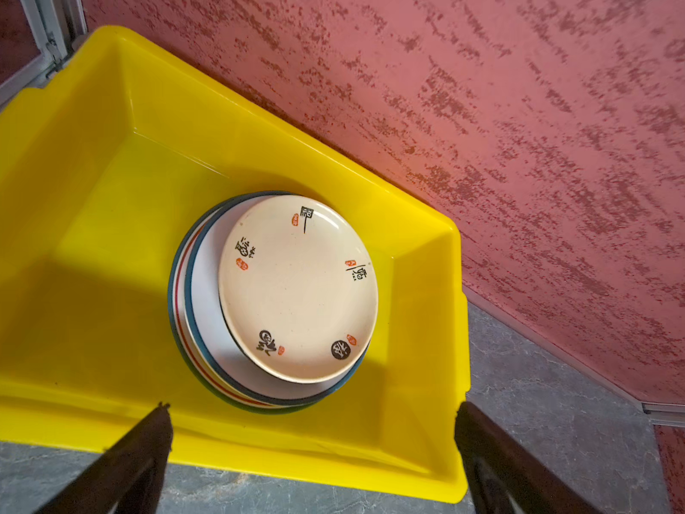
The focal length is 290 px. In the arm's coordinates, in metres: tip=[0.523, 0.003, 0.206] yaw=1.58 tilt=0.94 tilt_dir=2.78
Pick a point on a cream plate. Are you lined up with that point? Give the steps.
Cream plate: at (295, 277)
Where the gripper would land if it went straight down: (212, 398)
Gap right in the picture ≈ 0.053 m
Gap up in the picture ≈ 0.095 m
Picture right, in the arm's axes = (cos(yaw), sin(yaw)) = (cos(1.58), sin(1.58)) = (-0.009, 1.000)
Picture up, in the arm's axes = (-sin(yaw), cos(yaw)) = (-1.000, -0.009)
Move = gap right × picture right + gap up × picture up = 0.053 × (-0.009, 1.000) + 0.095 × (-1.000, -0.009) = (-0.095, 0.052) m
Target = tip + move = (0.523, 0.003) + (-0.095, 0.052) = (0.428, 0.055) m
Length of the move = √((-0.095)² + 0.052²) = 0.108 m
Lined up (within 0.02 m)? 0.108 ≥ 0.02, so no
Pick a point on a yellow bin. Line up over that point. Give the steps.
Yellow bin: at (44, 357)
Where the gripper would land if it went straight down: (212, 398)
Gap right in the picture ≈ -0.120 m
Gap up in the picture ≈ 0.028 m
Picture right, in the arm's axes = (cos(yaw), sin(yaw)) = (cos(1.58), sin(1.58)) = (-0.009, 1.000)
Picture up, in the arm's axes = (-sin(yaw), cos(yaw)) = (-1.000, -0.009)
Move = gap right × picture right + gap up × picture up = -0.120 × (-0.009, 1.000) + 0.028 × (-1.000, -0.009) = (-0.027, -0.120) m
Target = tip + move = (0.523, 0.003) + (-0.027, -0.120) = (0.496, -0.117) m
Length of the move = √((-0.027)² + (-0.120)²) = 0.123 m
Lined up before the move (within 0.02 m)? 0.123 ≥ 0.02, so no
